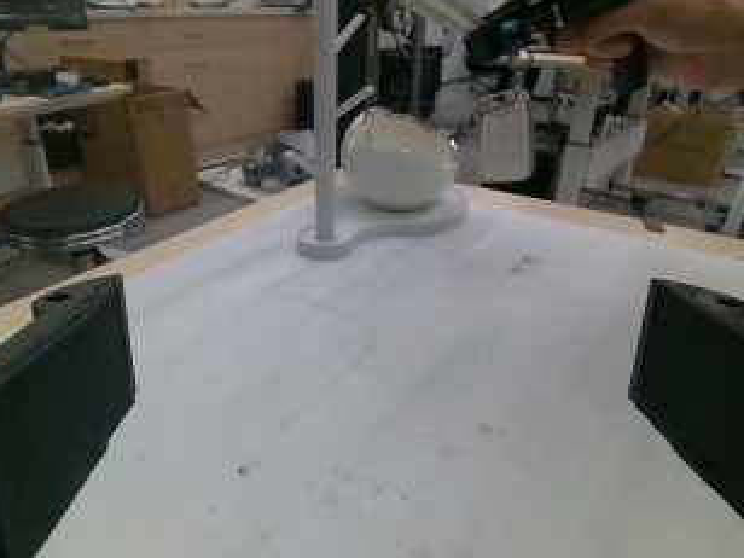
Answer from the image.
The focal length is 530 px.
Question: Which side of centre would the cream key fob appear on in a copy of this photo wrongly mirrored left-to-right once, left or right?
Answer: left

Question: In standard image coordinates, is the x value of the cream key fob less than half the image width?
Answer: no

